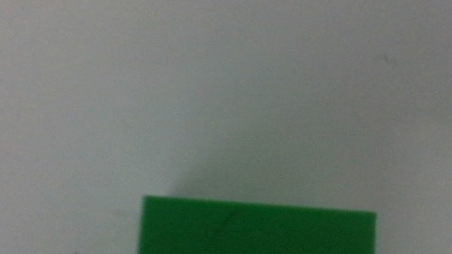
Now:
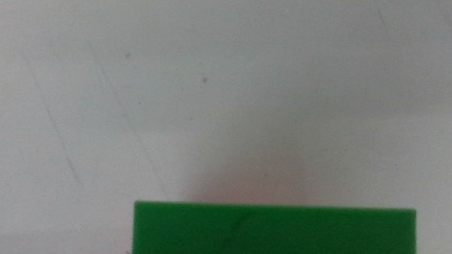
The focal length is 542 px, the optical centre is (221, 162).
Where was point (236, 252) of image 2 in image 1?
moved
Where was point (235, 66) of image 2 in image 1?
out of view
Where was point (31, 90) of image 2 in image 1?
out of view
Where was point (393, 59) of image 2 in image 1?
out of view
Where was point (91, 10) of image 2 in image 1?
out of view
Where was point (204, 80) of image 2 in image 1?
out of view
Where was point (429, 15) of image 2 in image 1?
out of view
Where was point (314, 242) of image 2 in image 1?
moved
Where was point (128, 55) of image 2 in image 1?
out of view
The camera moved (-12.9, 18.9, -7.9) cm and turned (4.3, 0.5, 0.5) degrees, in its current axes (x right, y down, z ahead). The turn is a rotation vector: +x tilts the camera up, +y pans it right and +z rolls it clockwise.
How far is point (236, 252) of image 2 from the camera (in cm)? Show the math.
Same point in image 1: it moved, so can't triangulate
Depth by eye ≈ 9.7 cm
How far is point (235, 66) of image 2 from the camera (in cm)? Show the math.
Same point in image 1: out of view, so can't triangulate
Depth by eye ≈ 20.2 cm
